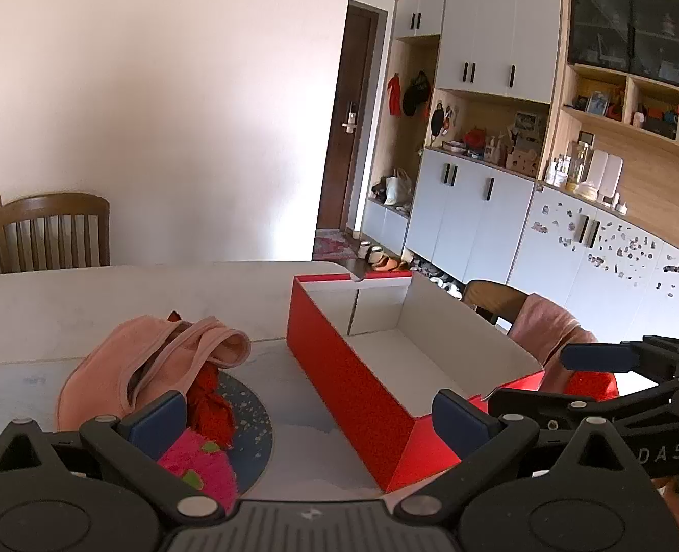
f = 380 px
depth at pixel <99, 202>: 1068mm
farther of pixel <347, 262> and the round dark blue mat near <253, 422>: pixel <347, 262>
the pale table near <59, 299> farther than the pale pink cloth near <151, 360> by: 207mm
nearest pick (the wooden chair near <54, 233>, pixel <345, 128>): the wooden chair near <54, 233>
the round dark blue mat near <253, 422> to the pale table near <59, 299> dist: 442mm
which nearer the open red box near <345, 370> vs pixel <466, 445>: pixel <466, 445>
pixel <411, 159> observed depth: 3018mm
